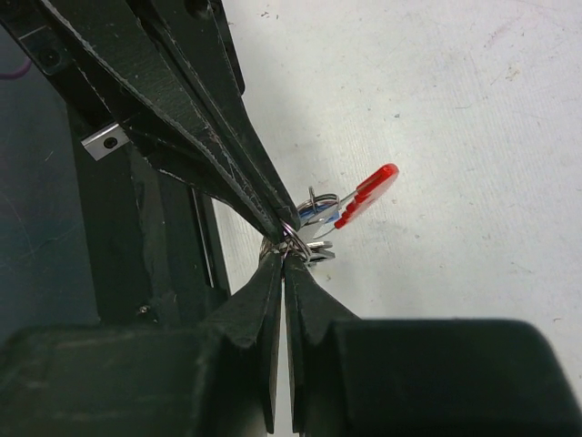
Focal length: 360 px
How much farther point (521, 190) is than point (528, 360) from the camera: 33 cm.
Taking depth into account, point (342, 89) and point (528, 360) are 40 cm apart.
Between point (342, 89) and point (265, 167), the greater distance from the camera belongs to point (342, 89).
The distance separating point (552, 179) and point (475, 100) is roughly 11 cm.
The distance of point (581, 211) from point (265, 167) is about 38 cm.
